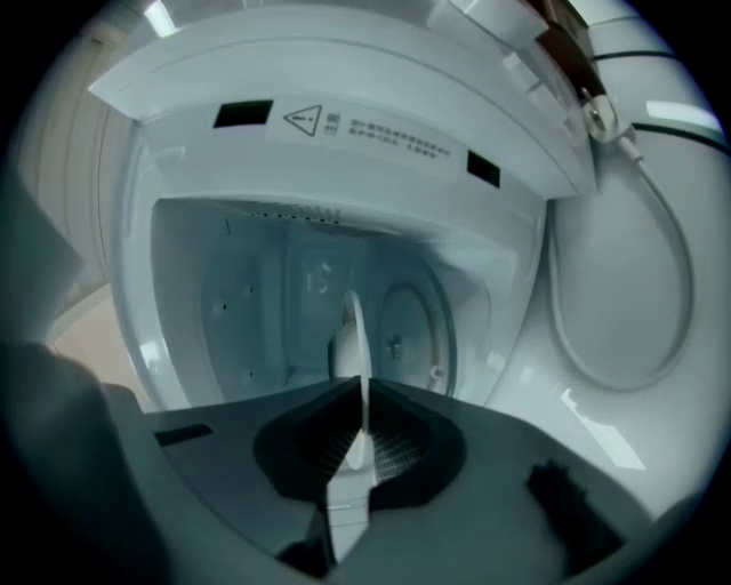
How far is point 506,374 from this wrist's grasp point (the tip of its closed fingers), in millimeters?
123

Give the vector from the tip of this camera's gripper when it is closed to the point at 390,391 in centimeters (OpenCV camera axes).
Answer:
(2.0, 0.3, -1.8)

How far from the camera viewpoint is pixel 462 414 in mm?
60

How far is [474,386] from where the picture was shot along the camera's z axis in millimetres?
102

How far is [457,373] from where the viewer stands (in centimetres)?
11.6

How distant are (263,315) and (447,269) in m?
0.240

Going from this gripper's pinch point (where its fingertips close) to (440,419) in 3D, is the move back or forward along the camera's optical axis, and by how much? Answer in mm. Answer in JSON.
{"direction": "back", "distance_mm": 48}

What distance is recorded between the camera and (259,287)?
0.698ft

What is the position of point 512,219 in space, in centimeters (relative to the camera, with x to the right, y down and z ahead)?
(7.3, -3.6, 6.8)

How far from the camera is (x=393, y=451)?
7.1cm

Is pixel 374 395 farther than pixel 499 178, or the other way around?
pixel 374 395

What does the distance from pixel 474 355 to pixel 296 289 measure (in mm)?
277

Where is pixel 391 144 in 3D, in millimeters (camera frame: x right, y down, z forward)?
(8, -52, 50)

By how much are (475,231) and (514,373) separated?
4.74 inches

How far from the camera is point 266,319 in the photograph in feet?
0.772

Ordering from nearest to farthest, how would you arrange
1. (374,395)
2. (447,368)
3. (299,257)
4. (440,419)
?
(440,419) → (374,395) → (447,368) → (299,257)

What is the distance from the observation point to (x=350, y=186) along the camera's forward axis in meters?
0.053

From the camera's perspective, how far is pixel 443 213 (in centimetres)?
6.2

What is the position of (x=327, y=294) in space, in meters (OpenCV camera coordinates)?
(-0.072, 0.005, 0.305)

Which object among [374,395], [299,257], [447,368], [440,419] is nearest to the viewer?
[440,419]

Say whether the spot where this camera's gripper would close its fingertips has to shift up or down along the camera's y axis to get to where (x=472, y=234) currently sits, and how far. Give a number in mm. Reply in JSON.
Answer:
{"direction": "up", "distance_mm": 79}

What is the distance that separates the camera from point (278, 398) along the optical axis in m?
0.069

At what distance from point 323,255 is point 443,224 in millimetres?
246

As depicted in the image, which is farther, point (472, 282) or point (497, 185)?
point (472, 282)

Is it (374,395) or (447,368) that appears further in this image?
(447,368)

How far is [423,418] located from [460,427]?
0.051ft
